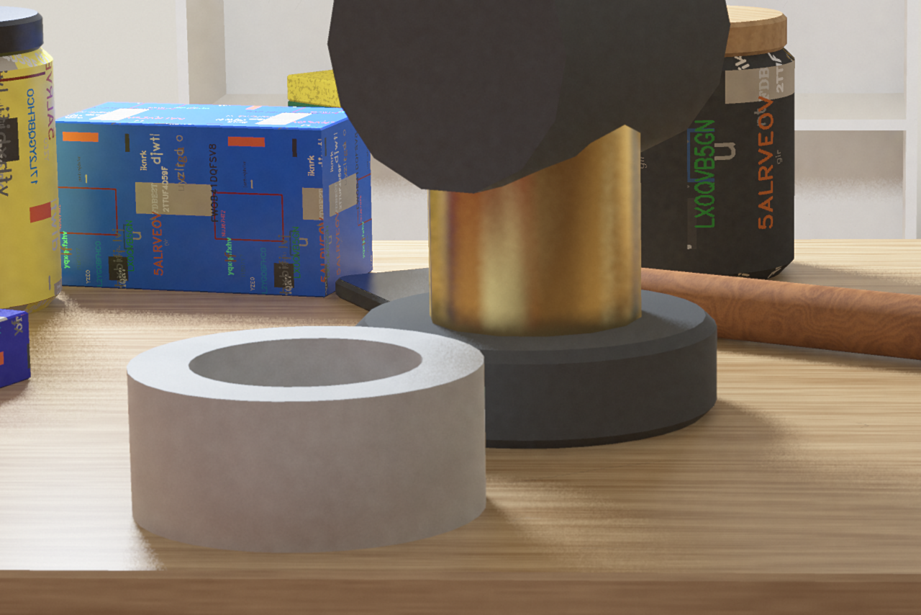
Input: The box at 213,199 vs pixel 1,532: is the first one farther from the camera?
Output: Yes
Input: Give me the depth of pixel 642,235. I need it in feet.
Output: 5
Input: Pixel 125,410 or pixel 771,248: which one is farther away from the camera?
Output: pixel 771,248
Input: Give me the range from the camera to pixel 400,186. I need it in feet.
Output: 11
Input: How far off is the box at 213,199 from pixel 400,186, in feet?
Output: 7
